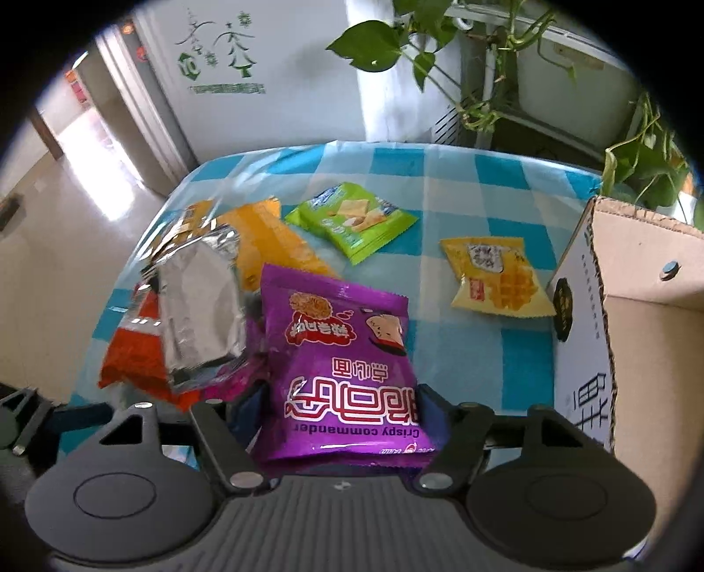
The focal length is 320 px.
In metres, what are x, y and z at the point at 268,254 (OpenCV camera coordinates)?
(-0.045, -0.028, 0.194)

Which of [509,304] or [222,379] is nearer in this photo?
[222,379]

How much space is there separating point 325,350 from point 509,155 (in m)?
0.318

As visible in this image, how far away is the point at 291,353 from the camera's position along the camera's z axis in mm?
125

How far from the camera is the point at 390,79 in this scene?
299 mm

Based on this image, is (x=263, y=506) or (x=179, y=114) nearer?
(x=263, y=506)

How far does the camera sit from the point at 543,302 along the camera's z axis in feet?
0.580

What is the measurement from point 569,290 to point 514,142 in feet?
1.819

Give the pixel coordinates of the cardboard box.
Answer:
(633, 281)

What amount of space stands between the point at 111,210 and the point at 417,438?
3.913ft

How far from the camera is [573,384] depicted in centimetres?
13.6

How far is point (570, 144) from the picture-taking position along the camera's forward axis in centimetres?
37.9

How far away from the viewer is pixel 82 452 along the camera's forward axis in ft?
0.162

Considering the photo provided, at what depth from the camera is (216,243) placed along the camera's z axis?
0.172 meters

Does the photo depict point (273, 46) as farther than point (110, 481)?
Yes

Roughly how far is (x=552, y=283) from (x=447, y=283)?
0.075 metres

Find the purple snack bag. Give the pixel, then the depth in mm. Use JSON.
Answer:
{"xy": [343, 369], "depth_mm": 121}

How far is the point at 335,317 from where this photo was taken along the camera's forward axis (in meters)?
0.138

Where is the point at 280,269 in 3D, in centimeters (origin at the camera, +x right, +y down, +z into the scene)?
(-3.0, -1.5, 15.3)
